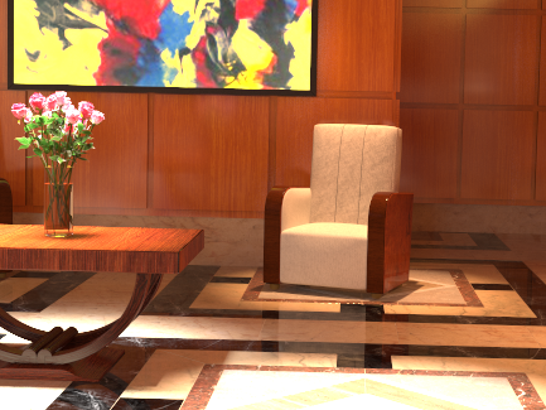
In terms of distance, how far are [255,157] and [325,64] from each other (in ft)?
2.48

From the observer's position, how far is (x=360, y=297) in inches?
250

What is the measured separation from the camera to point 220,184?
7335mm

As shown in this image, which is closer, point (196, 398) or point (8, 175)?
point (196, 398)

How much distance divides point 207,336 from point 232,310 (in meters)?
0.62

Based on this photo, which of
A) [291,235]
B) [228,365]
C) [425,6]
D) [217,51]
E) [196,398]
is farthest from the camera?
[425,6]

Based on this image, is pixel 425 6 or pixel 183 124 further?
pixel 425 6

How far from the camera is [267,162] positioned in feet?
23.9

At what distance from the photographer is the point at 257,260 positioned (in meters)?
7.40

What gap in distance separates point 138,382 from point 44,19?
139 inches

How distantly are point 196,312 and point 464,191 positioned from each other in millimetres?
4139

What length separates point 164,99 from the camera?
730cm

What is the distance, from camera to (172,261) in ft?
14.0

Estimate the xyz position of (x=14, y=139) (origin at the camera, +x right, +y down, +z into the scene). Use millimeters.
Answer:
(-1690, -431, 7402)

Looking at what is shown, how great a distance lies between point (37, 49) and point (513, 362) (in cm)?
392

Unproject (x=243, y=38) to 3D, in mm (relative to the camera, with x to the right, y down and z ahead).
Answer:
(-185, -1069, 7164)

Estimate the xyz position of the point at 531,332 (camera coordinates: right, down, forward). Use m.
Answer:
(1.27, 0.63, 5.46)

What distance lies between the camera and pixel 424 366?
4.74 m

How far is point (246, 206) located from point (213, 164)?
13.6 inches

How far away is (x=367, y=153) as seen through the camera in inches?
262

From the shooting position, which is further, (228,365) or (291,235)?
(291,235)

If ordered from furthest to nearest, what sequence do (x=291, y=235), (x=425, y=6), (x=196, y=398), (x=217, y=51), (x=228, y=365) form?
(x=425, y=6)
(x=217, y=51)
(x=291, y=235)
(x=228, y=365)
(x=196, y=398)

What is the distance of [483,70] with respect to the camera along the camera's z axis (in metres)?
9.29
